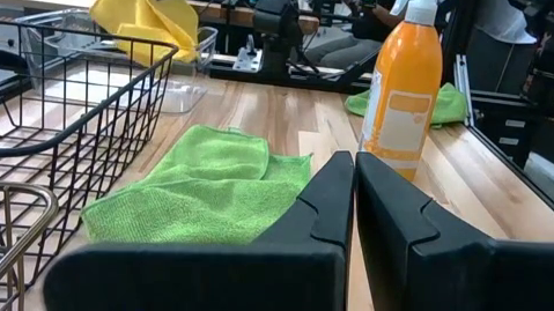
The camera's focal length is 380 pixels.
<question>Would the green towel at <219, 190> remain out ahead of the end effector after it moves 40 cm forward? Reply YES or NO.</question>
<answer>NO</answer>
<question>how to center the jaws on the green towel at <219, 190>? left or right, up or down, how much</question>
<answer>11.2 cm to the left and 14.6 cm down to line up with the green towel at <219, 190>.</answer>
